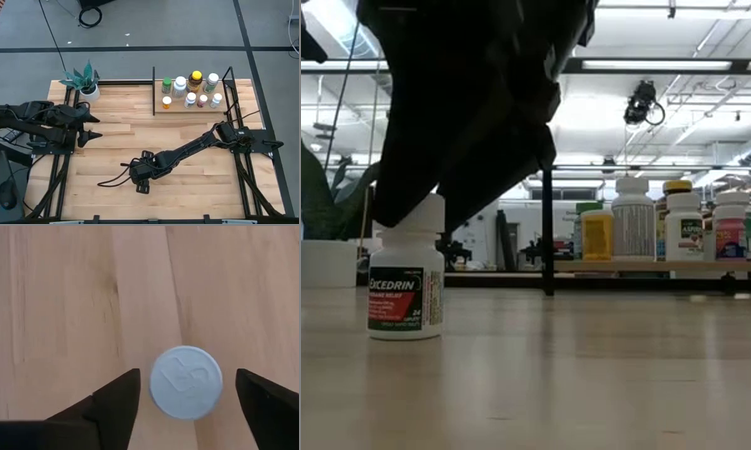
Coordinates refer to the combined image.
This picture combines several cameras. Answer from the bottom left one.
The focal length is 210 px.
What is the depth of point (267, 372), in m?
0.155
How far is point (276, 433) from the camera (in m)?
0.074
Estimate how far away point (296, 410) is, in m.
0.064
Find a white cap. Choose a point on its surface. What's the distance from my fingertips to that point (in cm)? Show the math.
Where the fingertips would meet: pixel (192, 376), depth ≈ 10.9 cm
White cap: pixel (185, 383), depth ≈ 9.2 cm
Ahead = object depth − fingertip depth = 9.2 − 10.9 = -1.7 cm
Right of the fingertips ≈ -0.4 cm
Down from the fingertips ≈ 0.0 cm
Straight-line distance = √(ahead² + right² + down²) = √((-1.7)² + (-0.4)² + 0.0²) = 1.7 cm
